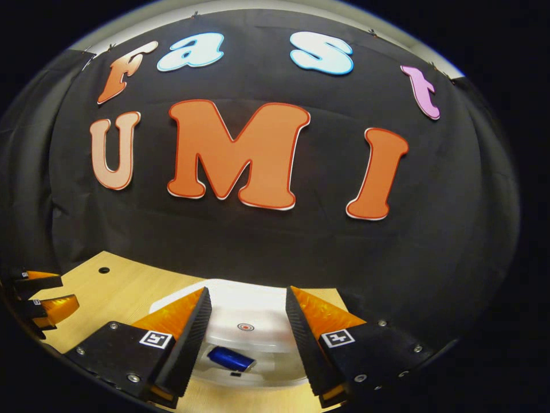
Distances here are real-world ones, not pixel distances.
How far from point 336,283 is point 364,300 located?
22.1cm

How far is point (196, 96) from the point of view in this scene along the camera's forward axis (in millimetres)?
379

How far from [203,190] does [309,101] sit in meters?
0.40

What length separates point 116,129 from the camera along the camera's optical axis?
0.39 metres

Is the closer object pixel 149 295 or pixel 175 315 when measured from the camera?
pixel 175 315

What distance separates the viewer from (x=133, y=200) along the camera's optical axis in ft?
1.63

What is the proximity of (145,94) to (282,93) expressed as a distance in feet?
1.38

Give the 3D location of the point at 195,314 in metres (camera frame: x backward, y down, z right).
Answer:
(-0.092, 0.080, -0.048)

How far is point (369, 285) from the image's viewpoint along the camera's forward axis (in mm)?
650

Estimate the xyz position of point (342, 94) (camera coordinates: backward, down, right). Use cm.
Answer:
(-38.2, -33.5, 19.6)

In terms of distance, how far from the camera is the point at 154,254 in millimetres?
593

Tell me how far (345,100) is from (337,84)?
5.8 cm

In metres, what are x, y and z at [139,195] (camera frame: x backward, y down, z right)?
(-0.490, -0.045, -0.446)

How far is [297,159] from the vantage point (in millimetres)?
457

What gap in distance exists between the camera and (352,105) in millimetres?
393

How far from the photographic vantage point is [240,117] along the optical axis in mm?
407

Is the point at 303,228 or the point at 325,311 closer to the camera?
the point at 325,311

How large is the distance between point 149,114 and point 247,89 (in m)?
0.30

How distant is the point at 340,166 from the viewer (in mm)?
462

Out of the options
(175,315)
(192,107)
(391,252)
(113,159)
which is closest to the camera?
(175,315)

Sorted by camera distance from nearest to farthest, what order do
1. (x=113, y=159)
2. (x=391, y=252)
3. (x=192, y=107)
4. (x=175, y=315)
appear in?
(x=175, y=315) < (x=192, y=107) < (x=113, y=159) < (x=391, y=252)

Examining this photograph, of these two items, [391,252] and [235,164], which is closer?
[235,164]

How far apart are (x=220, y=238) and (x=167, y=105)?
49.7 centimetres
